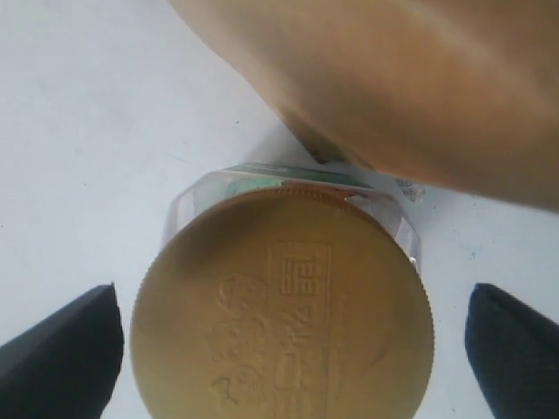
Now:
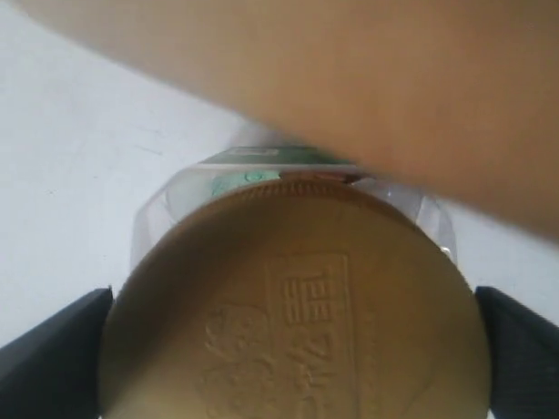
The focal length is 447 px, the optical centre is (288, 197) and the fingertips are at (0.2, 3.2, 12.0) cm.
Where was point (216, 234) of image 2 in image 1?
[235, 219]
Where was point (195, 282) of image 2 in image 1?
[215, 253]
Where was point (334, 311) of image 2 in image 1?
[317, 288]
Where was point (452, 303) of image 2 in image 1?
[407, 294]
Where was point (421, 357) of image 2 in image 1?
[379, 332]
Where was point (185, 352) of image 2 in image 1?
[201, 306]
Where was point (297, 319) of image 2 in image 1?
[288, 291]
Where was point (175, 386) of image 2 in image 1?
[190, 332]
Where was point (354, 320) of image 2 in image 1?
[331, 297]
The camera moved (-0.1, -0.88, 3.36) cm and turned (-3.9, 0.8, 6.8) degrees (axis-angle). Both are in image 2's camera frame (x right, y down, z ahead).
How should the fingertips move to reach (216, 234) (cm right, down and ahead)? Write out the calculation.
Same point in image 1: (235, 219)
Lens distortion: small
Corrected for the turn = (235, 219) rotated by (3.9, -0.8, -6.8) degrees = (230, 195)
Parallax in y = 195 - 234 = -39 px
Pixels from centre = 195 - 197 = -2 px
Depth = (focal length · move down - pixels from centre · move ahead) / parallax = (447 · (-0.88) - (-2) · 3.36) / (-39) = (-393.36 - (-6.72)) / (-39) = -386.64 / (-39) = 9.9 cm
Right of the camera = (x - centre x) · depth / focal length = (216 - 288) · 9.9 / 447 = -1.6 cm
Down from the camera = (y - centre y) · depth / focal length = (234 - 197) · 9.9 / 447 = 0.8 cm
Offset = (right, down, depth) - fingertips = (-1.6, 0.8, 9.9) - (0.2, 3.2, 12.0) = (-1.8, -2.4, -2.1) cm
Between the fingers? no
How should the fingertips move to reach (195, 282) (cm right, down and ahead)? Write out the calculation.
Same point in image 1: (215, 253)
Lens distortion: small
Corrected for the turn = (215, 253) rotated by (3.9, -0.8, -6.8) degrees = (214, 231)
Parallax in y = 231 - 282 = -51 px
Pixels from centre = 231 - 197 = 34 px
Depth = (focal length · move down - pixels from centre · move ahead) / parallax = (447 · (-0.88) - 34 · 3.36) / (-51) = (-393.36 - 114.24) / (-51) = -507.6 / (-51) = 10.0 cm
Right of the camera = (x - centre x) · depth / focal length = (195 - 288) · 10.0 / 447 = -2.1 cm
Down from the camera = (y - centre y) · depth / focal length = (282 - 197) · 10.0 / 447 = 1.9 cm
Offset = (right, down, depth) - fingertips = (-2.1, 1.9, 10.0) - (0.2, 3.2, 12.0) = (-2.3, -1.3, -2.0) cm
Between the fingers? no
